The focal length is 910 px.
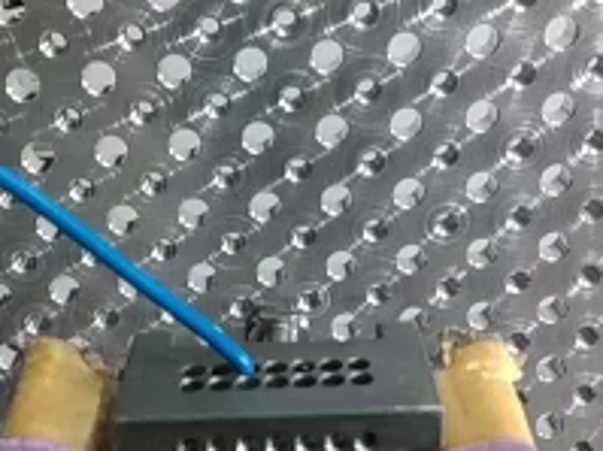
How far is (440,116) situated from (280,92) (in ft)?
0.144

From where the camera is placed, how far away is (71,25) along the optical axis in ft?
0.761

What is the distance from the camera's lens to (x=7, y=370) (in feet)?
0.883

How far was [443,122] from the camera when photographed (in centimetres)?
24.9

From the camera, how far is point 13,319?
262 millimetres

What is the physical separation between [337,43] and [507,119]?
51mm

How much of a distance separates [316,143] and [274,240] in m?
0.031

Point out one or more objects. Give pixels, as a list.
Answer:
- black connector [280, 416]

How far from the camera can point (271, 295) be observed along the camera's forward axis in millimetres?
265

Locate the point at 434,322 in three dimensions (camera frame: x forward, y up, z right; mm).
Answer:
(272, -29, 40)

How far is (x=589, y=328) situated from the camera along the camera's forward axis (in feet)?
0.909

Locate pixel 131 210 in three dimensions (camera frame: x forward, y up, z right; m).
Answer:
(0.252, 0.004, -0.047)

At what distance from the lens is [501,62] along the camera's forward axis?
0.801ft

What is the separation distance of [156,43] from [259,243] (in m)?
0.063

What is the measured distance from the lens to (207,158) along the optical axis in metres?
0.248
